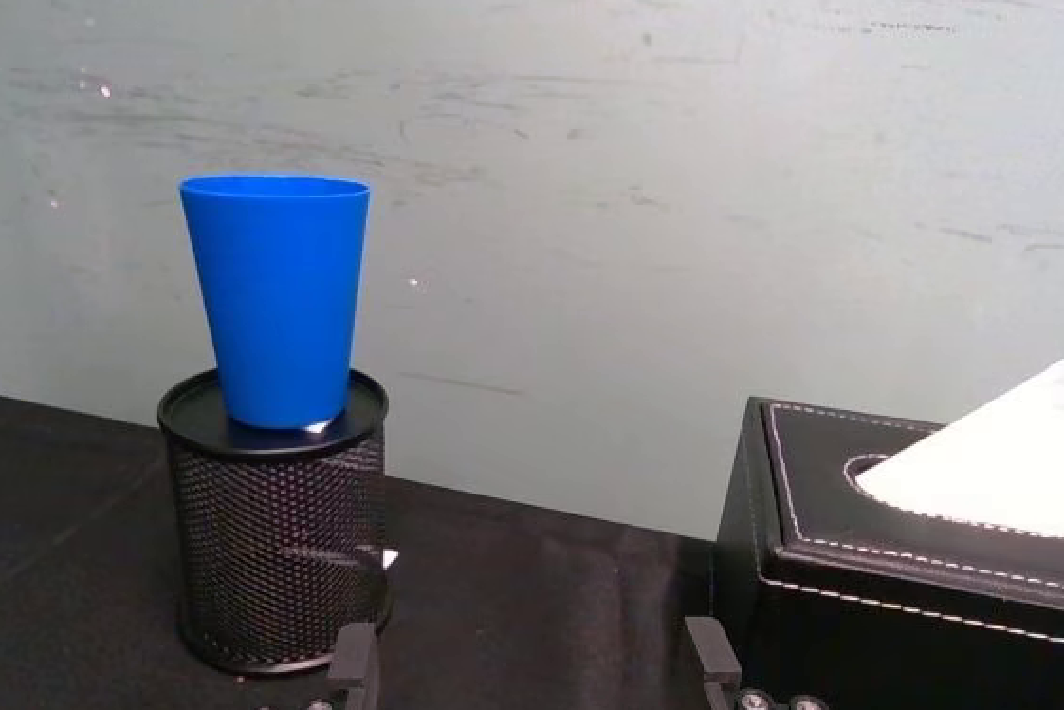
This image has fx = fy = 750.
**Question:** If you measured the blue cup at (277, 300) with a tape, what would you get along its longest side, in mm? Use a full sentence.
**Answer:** Based on the photo, the length of the blue cup at (277, 300) is estimated at 94 millimeters.

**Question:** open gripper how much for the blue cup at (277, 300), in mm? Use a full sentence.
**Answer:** Edge to edge, the blue cup at (277, 300) spans 51 millimeters.

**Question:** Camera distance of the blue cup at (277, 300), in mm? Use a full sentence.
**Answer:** Along the camera's viewing axis, the blue cup at (277, 300) is 242 millimeters out.

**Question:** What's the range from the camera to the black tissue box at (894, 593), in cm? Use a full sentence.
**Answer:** The range from the camera to the black tissue box at (894, 593) is 21.1 centimeters.

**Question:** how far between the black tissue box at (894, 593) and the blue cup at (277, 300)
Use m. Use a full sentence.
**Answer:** The distance separating the black tissue box at (894, 593) and the blue cup at (277, 300) is roughly 0.206 meters.

